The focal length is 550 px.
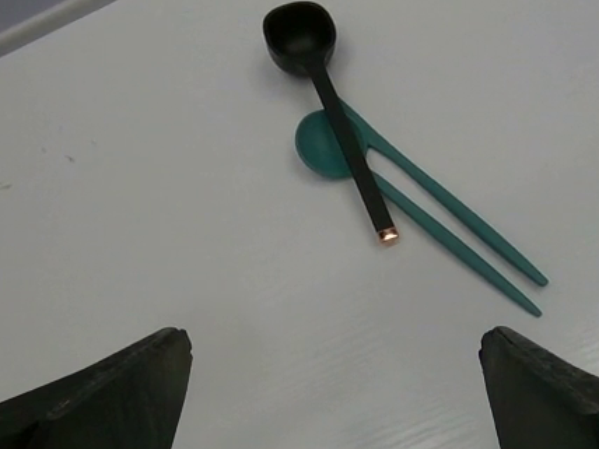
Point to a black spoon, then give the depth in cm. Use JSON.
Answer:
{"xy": [322, 87], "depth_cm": 34.6}

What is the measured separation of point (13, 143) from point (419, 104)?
0.29 metres

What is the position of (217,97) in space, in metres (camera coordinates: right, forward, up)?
(-0.055, 0.391, 0.086)

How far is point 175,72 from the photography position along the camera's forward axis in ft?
1.36

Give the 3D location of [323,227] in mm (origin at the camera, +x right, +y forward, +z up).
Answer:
(15, 320, -2)

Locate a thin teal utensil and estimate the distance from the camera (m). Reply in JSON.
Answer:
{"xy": [475, 220], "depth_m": 0.292}

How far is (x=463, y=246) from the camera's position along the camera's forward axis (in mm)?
286

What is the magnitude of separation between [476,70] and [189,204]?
0.20m

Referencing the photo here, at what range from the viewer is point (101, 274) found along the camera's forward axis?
0.35 metres

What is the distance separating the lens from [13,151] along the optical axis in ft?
1.39

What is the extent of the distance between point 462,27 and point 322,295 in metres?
0.20

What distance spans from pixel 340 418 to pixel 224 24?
29.8cm

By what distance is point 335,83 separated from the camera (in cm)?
36.7

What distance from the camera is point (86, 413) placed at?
97 millimetres

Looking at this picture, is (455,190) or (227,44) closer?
(455,190)

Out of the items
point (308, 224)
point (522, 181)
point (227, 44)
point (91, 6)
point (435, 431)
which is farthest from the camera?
point (91, 6)

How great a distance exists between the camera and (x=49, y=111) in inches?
16.97

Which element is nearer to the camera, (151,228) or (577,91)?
(577,91)

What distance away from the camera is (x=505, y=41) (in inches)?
13.57

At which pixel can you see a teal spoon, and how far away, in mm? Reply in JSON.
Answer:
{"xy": [318, 146], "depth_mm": 334}
